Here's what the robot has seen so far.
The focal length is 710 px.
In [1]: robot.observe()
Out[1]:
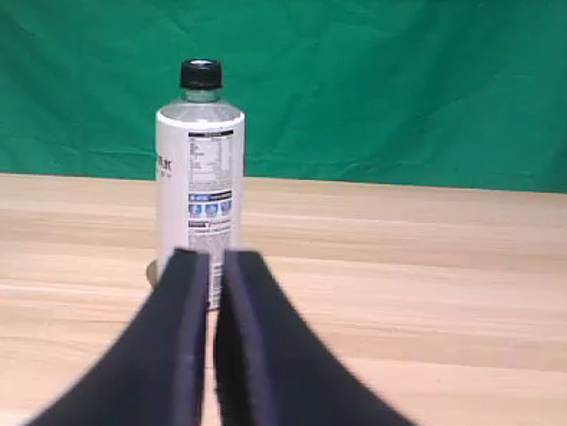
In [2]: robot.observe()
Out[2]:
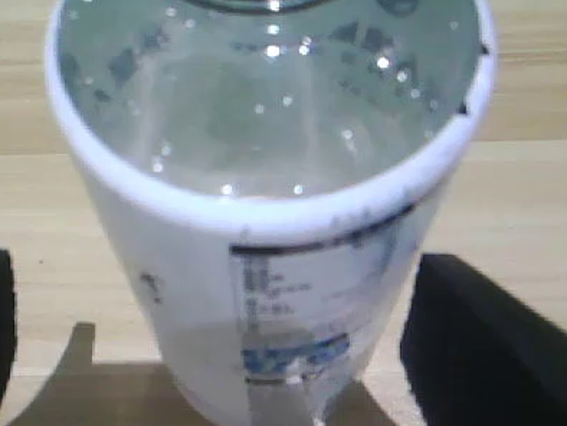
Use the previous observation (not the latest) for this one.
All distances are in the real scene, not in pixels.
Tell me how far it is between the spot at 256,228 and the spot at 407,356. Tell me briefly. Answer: approx 22.2 centimetres
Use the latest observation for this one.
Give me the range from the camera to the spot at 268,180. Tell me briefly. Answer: Depth: 8.5 centimetres.
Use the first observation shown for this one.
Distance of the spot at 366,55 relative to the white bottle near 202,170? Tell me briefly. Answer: Around 58.7 centimetres.
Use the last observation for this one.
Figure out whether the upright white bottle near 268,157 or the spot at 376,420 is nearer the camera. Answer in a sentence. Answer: The upright white bottle near 268,157 is closest.
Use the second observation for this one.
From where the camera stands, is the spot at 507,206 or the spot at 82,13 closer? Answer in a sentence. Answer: The spot at 82,13 is closer to the camera.
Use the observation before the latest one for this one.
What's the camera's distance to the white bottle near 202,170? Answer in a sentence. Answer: I'd estimate 49.9 centimetres.
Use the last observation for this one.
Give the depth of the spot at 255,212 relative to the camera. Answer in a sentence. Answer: Its depth is about 8.6 centimetres.
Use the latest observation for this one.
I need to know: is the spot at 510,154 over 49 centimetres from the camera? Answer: No
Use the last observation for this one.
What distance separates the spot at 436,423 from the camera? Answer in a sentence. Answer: I'd estimate 11.8 centimetres.
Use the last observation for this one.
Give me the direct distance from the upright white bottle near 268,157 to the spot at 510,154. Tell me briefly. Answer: About 20.1 centimetres, straight-line.
